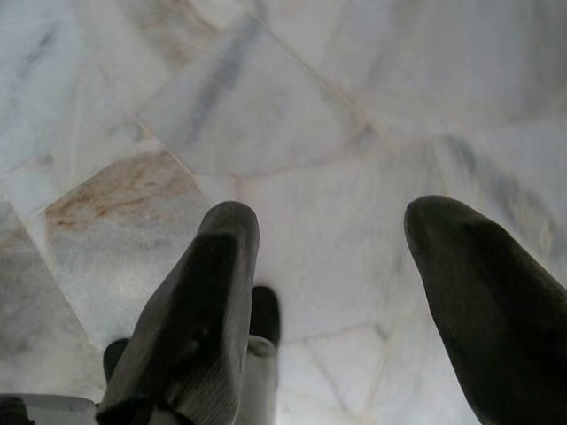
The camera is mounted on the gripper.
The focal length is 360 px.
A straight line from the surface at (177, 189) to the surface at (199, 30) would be thirty-two centimetres long.
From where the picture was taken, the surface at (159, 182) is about sixty-seven centimetres away.
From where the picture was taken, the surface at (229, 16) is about seventy-one centimetres away.
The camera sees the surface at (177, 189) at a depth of sixty-seven centimetres.
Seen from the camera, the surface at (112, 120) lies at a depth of sixty-nine centimetres.
